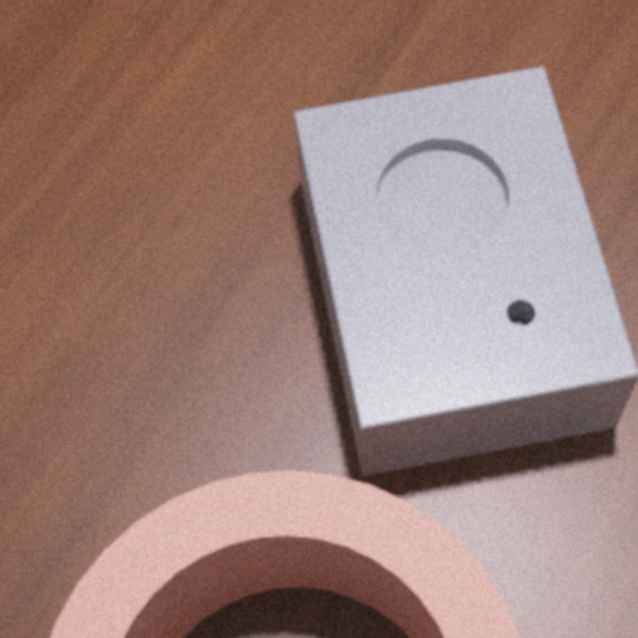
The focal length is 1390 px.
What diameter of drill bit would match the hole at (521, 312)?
0.3 inches
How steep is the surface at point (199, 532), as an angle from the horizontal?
0 degrees
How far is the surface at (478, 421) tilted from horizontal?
90 degrees
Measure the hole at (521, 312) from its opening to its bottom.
0.4 inches
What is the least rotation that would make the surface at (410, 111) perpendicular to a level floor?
90 degrees
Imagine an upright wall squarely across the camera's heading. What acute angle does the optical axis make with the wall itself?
24 degrees
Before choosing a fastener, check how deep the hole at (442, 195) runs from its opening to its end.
0.2 inches
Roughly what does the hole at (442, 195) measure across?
1.3 inches
